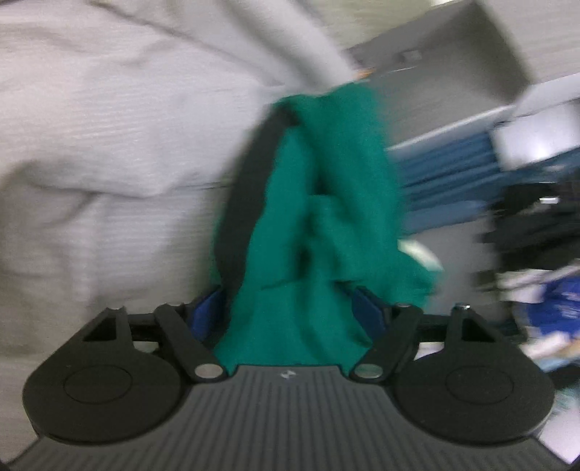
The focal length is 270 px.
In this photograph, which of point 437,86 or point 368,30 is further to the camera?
point 437,86

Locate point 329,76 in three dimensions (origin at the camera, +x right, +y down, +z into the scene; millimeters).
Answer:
(76, -290, 456)

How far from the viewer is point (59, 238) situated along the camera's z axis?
111mm

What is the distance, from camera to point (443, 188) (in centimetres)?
190.8

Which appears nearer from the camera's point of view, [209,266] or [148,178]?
[148,178]

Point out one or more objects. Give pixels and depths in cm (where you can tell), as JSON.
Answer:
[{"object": "grey cabinet", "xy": [453, 54], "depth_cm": 102.5}, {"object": "grey bedspread", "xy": [109, 145], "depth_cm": 13.8}, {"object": "green garment", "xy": [326, 225]}]

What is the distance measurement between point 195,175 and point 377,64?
1.397 m

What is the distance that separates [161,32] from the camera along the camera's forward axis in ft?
0.652

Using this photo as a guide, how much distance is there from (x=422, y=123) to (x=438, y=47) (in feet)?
1.549

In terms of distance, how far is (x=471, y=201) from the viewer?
1234 millimetres

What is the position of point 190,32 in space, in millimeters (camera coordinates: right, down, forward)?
(-110, -217, 227)

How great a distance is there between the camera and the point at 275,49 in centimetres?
33.6

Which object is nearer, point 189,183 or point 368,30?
point 189,183

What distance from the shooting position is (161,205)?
0.596ft

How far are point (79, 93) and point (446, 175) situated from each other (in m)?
2.273

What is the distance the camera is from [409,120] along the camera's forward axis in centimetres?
127.0

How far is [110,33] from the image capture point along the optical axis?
0.490 feet

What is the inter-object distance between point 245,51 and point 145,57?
166mm
